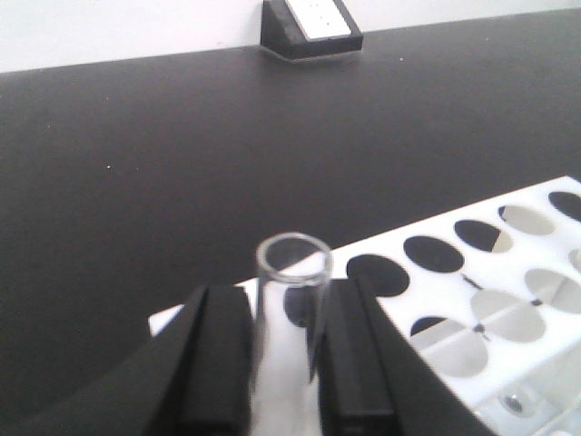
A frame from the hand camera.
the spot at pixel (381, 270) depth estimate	17 cm
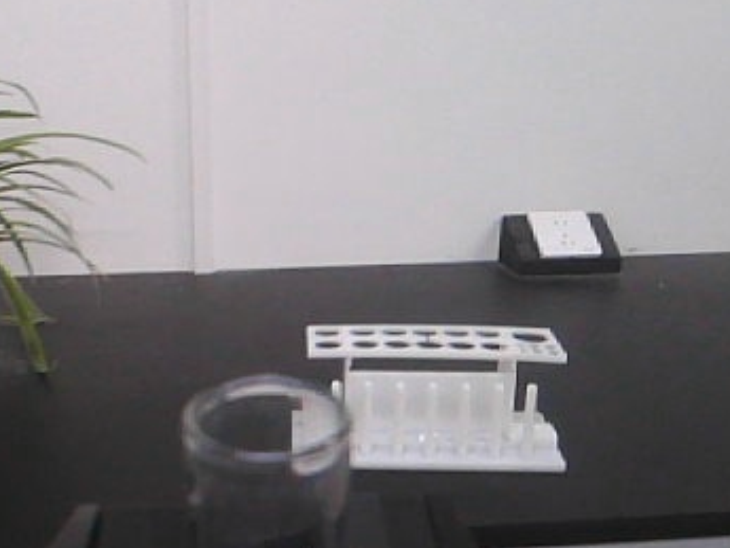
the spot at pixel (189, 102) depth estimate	139 cm
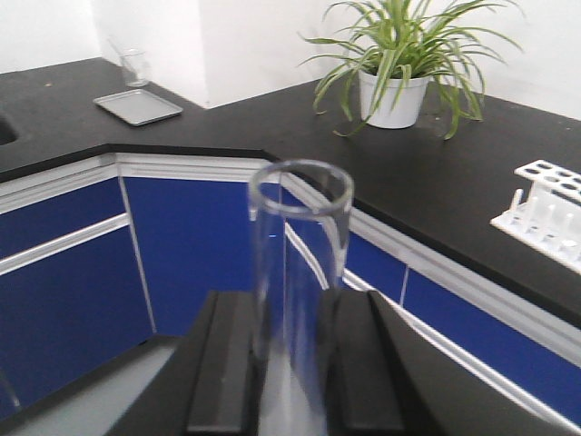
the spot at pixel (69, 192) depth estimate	104 cm
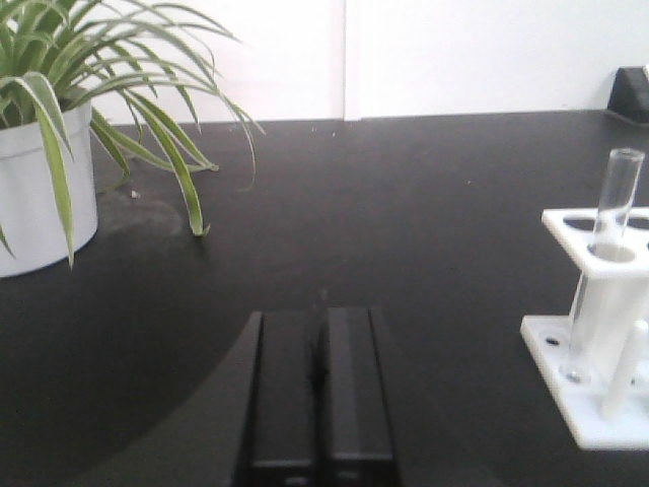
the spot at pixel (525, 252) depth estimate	46 cm
